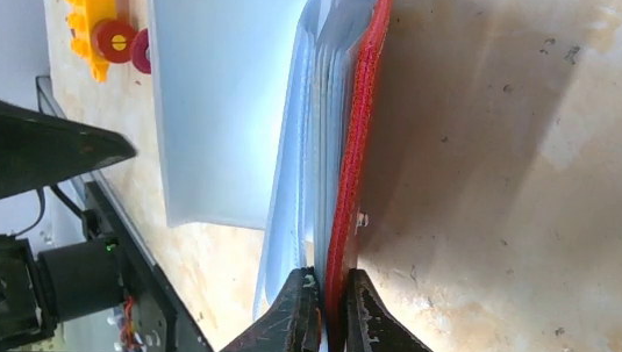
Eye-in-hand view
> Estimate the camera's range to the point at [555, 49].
About 12.1 cm from the camera.
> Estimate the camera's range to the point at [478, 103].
About 14.2 cm from the camera.
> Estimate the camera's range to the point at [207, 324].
About 34.4 cm from the camera.
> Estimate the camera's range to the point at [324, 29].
About 13.2 cm from the camera.
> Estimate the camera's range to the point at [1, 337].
About 36.4 cm from the camera.
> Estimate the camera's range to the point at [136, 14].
About 34.0 cm from the camera.
